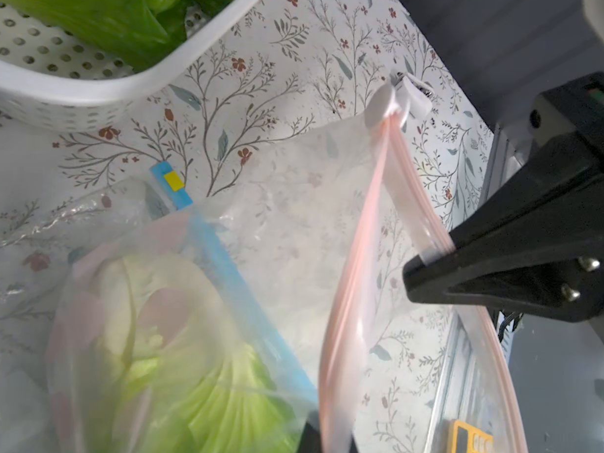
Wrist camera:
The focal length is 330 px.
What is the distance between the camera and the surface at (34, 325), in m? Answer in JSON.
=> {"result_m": 0.203}
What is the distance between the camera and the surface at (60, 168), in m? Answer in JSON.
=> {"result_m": 0.231}
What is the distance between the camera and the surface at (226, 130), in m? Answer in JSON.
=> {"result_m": 0.305}
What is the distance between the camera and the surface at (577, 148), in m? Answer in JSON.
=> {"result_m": 0.111}
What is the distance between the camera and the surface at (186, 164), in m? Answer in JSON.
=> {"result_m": 0.277}
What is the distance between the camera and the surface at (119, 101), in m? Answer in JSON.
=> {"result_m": 0.176}
